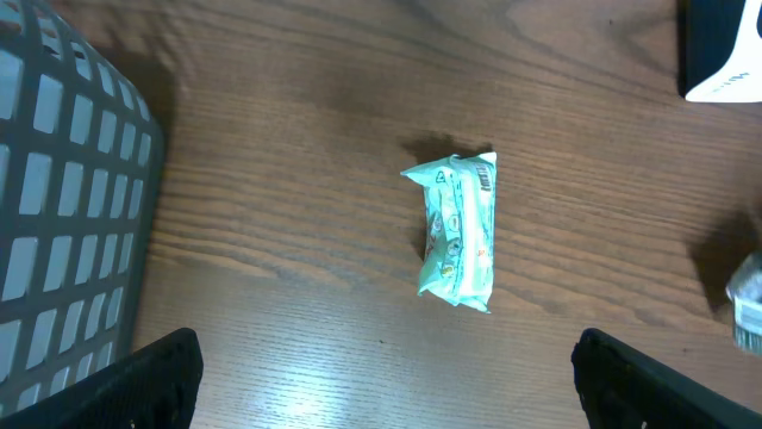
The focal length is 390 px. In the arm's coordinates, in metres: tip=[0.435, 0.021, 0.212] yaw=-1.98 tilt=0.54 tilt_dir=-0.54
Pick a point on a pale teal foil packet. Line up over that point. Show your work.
Pale teal foil packet: at (456, 179)
Where the gripper would land: (360, 279)
Gap right in the image ≈ 0.067 m
Gap up in the image ≈ 0.076 m
Image right, in the arm's axes = (cos(yaw), sin(yaw)) = (cos(-1.98), sin(-1.98)) = (-0.398, -0.917)
Image up, in the arm's axes = (-sin(yaw), cos(yaw)) = (0.917, -0.398)
Move = gap right × image right + gap up × image up = 0.067 × (-0.398, -0.917) + 0.076 × (0.917, -0.398) = (0.043, -0.092) m
Goal = tip + move = (0.435, 0.021) + (0.043, -0.092) = (0.478, -0.071) m
Distance to move = √(0.043² + (-0.092)²) = 0.102 m
Lined up already (within 0.02 m)? 0.102 ≥ 0.02, so no
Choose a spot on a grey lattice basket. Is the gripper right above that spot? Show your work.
Grey lattice basket: at (80, 136)
Where the gripper would land: (360, 279)
Gap right in the image ≈ -0.142 m
Gap up in the image ≈ 0.079 m
Image right, in the arm's axes = (cos(yaw), sin(yaw)) = (cos(-1.98), sin(-1.98)) = (-0.398, -0.917)
Image up, in the arm's axes = (-sin(yaw), cos(yaw)) = (0.917, -0.398)
Move = gap right × image right + gap up × image up = -0.142 × (-0.398, -0.917) + 0.079 × (0.917, -0.398) = (0.129, 0.099) m
Goal = tip + move = (0.435, 0.021) + (0.129, 0.099) = (0.564, 0.120) m
Distance to move = √(0.129² + 0.099²) = 0.163 m
Lined up (within 0.02 m)? 0.163 ≥ 0.02, so no
